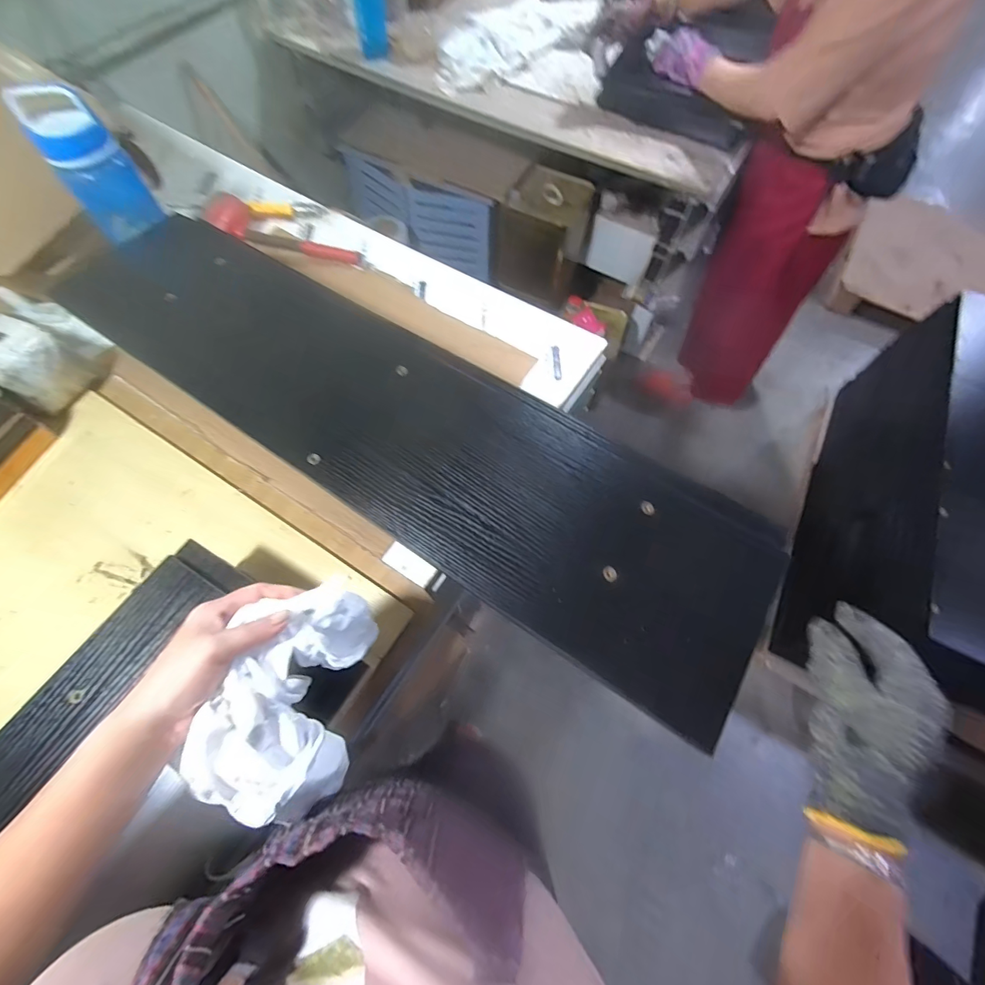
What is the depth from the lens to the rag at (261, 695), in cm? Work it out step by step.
Edge pixels: (337, 584), (245, 827)
True size parallel to the image plane: about 23.1 cm
Apparent size = sqrt((337 - 245)^2 + (827 - 584)^2) = 260 px
Focal length: about 440 px
Depth = focal length * true size / apparent size = 440 * 23.1 / 260 = 39.1 cm
